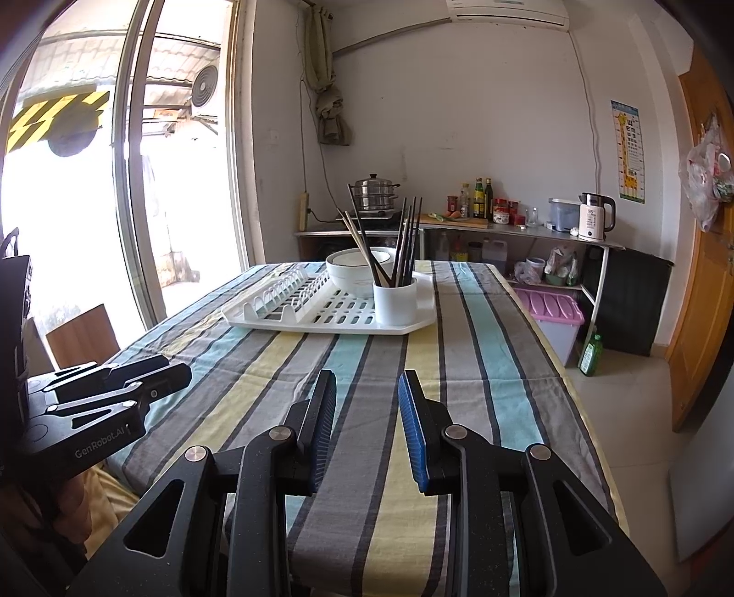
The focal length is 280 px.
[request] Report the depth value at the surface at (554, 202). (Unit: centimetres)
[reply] 122.8 cm.
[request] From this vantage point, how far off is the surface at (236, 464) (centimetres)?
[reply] 6.8 cm.
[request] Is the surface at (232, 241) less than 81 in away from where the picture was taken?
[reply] Yes.
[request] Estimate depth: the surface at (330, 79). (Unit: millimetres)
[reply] 1380 mm.
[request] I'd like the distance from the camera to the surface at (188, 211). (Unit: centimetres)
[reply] 257.1 cm.
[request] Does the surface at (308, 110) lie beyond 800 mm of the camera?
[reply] Yes.
